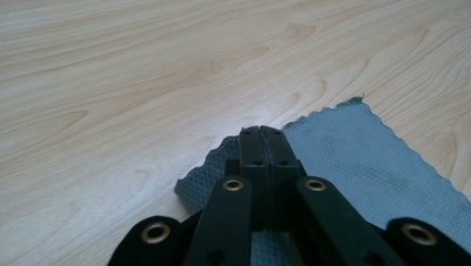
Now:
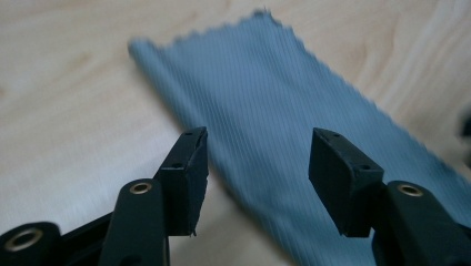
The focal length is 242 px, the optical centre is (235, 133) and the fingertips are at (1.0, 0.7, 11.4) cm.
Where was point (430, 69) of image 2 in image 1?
out of view
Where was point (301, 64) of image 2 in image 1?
[396, 155]
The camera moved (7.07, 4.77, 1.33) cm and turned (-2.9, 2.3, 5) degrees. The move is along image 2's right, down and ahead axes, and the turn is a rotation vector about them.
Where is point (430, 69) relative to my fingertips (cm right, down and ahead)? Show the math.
Same point in image 1: out of view, so can't triangulate
Depth ≈ 19.4 cm
Right of the camera ≈ 15.8 cm
Down from the camera ≈ -5.2 cm
Offset = (right, down, depth) − fingertips = (15.8, -5.2, 19.4) − (1.0, 0.7, 11.4) = (14.8, -5.9, 8.0) cm
Between the fingers? no
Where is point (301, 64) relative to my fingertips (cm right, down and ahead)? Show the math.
Same point in image 1: (396, 155)
Lens distortion: small
With the camera's turn undone = (396, 155) rotated by (2.9, -2.3, -5) degrees = (383, 129)
Disparity in x = 383 − 301 = 82 px
Pixels from centre = 383 − 235 = 148 px
Depth = (focal length × move right − pixels from centre × move ahead) / disparity = (242 × 7.07 − 148 × 1.33) / 82 = (1710.94 − 196.84) / 82 = 1514.1 / 82 = 18.5 cm
Right of the camera = (x − centre x) × depth / focal length = (301 − 235) × 18.5 / 242 = 5.0 cm
Down from the camera = (y − centre y) × depth / focal length = (64 − 133) × 18.5 / 242 = -5.3 cm
Offset = (right, down, depth) − fingertips = (5.0, -5.3, 18.5) − (1.0, 0.7, 11.4) = (4.0, -6.0, 7.1) cm
Between the fingers? no
